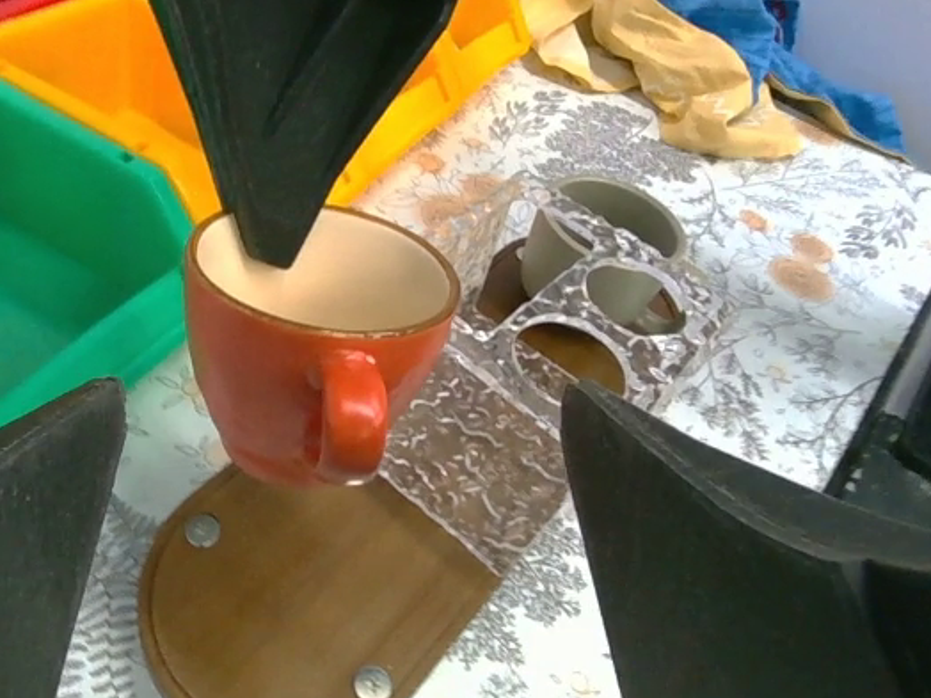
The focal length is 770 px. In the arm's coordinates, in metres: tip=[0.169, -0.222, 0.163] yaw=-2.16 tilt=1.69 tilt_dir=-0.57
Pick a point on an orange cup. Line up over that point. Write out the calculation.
Orange cup: at (317, 336)
Spot straight below the gripper: (344, 395)
Gap right in the picture ≈ -0.006 m
Gap up in the picture ≈ 0.009 m
Picture right, in the arm's axes = (cos(yaw), sin(yaw)) = (cos(-2.16), sin(-2.16)) = (-0.556, -0.831)
Picture up, in the arm's axes = (-sin(yaw), cos(yaw)) = (0.831, -0.556)
Move = gap right * picture right + gap up * picture up = -0.006 * (-0.556, -0.831) + 0.009 * (0.831, -0.556) = (0.011, 0.000) m
Target = tip + move = (0.169, -0.222) + (0.011, 0.000) = (0.180, -0.222) m
Distance to move = sqrt(0.011^2 + 0.000^2) = 0.011 m
Lined up before the move (within 0.02 m)? 0.011 < 0.02, so yes
